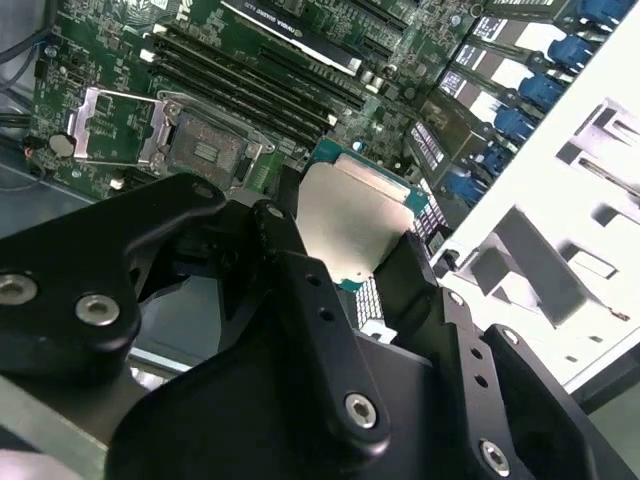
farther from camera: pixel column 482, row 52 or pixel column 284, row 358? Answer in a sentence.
Of pixel column 482, row 52 and pixel column 284, row 358, the camera is farther from pixel column 482, row 52.
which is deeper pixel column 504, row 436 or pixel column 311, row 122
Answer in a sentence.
Comparing pixel column 311, row 122 and pixel column 504, row 436, the more distant object is pixel column 311, row 122.
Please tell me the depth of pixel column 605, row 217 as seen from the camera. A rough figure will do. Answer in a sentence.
The picture puts pixel column 605, row 217 at a depth of 15 inches.
